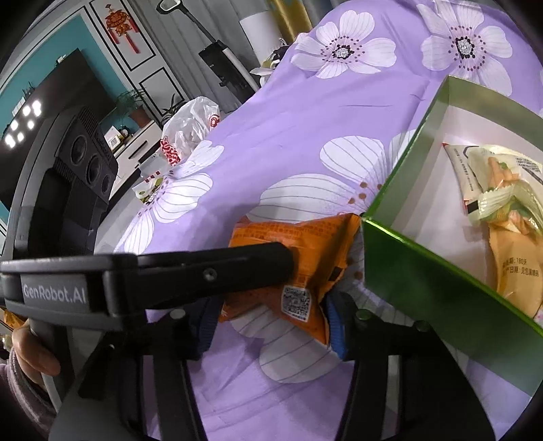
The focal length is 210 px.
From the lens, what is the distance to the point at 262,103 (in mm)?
332

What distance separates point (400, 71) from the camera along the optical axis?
27.5 centimetres

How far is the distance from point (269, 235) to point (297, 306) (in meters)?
0.04

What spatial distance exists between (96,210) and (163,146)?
0.61 m

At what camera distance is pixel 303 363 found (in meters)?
0.10

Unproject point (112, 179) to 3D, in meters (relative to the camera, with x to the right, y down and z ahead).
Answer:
(-0.129, -0.034, 0.128)

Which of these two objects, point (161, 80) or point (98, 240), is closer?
point (98, 240)

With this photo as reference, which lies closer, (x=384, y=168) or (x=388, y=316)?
(x=388, y=316)

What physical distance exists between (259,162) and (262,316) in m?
0.16

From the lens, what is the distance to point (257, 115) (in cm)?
30.6

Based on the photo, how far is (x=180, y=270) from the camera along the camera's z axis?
0.06 m

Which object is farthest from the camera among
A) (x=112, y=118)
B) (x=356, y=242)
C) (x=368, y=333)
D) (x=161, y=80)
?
(x=161, y=80)

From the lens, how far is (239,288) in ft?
0.26

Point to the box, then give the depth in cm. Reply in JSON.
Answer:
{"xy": [424, 282], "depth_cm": 5.8}

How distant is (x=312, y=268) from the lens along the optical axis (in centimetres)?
8.9

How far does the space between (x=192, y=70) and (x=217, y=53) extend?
856 mm

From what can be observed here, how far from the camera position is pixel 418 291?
64mm

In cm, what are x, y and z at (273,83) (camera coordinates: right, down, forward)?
(0.2, -27.4, 35.0)
